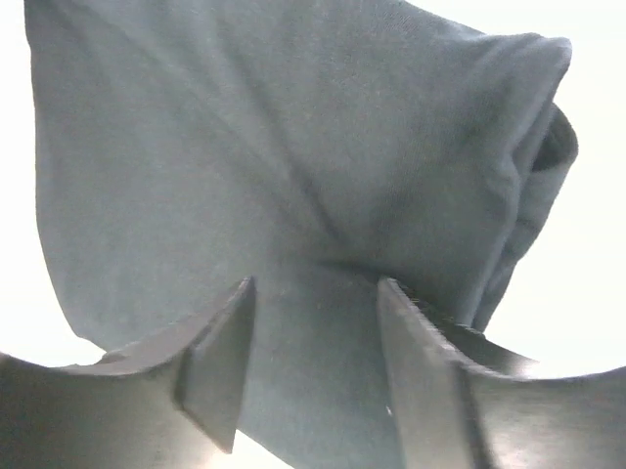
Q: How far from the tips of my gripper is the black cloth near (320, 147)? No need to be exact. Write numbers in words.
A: two inches
